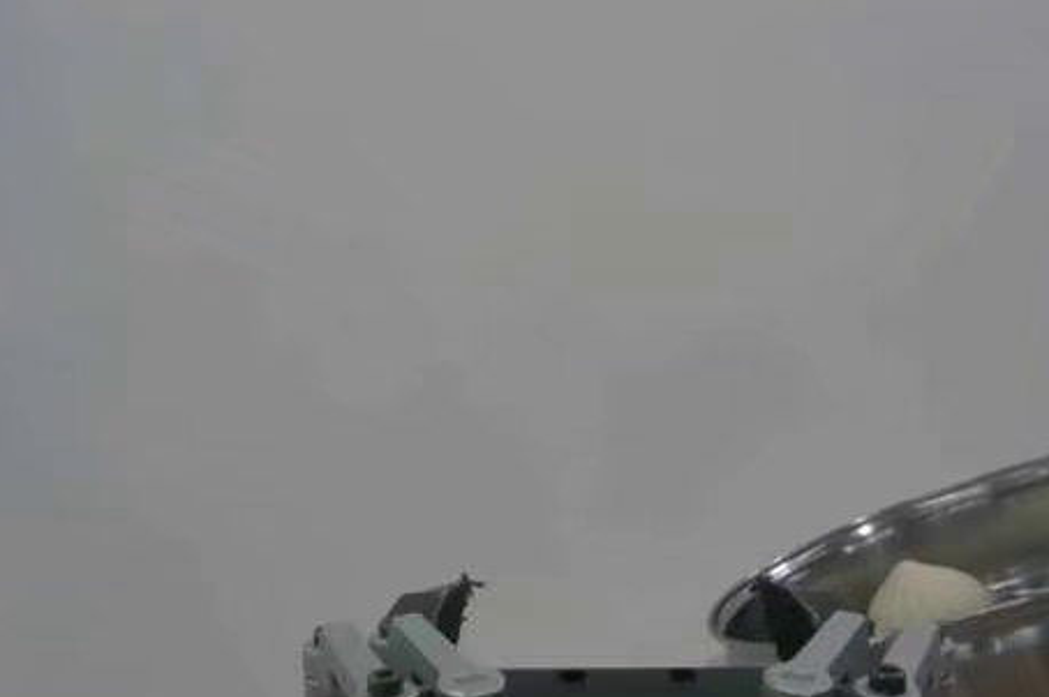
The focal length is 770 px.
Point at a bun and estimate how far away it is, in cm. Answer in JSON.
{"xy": [923, 598], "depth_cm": 45.4}
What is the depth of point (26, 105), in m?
0.694
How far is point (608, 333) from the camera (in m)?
0.756
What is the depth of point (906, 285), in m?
0.810
